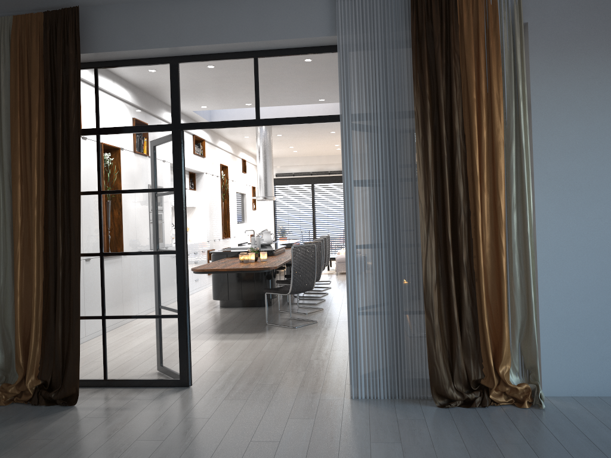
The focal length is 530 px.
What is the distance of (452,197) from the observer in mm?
3788

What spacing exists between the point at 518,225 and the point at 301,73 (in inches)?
79.5

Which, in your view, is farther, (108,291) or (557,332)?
(108,291)

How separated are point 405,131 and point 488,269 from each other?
115cm

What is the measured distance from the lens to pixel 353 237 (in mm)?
3900

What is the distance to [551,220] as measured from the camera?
3.80m

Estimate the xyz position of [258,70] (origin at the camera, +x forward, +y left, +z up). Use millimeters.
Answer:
(4262, 377, 1165)

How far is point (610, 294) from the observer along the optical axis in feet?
12.3

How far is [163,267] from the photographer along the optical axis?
4.33 metres

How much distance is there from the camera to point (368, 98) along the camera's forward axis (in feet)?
12.8

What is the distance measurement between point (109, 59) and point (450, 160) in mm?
2850

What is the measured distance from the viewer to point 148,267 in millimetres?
4348

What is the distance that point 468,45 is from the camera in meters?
3.78

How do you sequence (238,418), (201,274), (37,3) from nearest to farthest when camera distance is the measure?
1. (238,418)
2. (37,3)
3. (201,274)

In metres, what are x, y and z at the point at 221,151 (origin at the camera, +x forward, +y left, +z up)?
(12.44, 1.99, 1.49)

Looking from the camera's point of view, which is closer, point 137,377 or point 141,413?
point 141,413

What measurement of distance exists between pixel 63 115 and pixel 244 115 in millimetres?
1397

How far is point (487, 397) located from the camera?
11.9 ft

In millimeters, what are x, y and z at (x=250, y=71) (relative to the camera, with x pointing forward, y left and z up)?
(4267, 445, 1161)

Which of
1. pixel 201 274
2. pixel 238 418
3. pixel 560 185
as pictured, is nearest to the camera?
pixel 238 418

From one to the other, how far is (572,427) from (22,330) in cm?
394

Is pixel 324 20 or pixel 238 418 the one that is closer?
pixel 238 418

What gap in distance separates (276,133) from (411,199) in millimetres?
8634
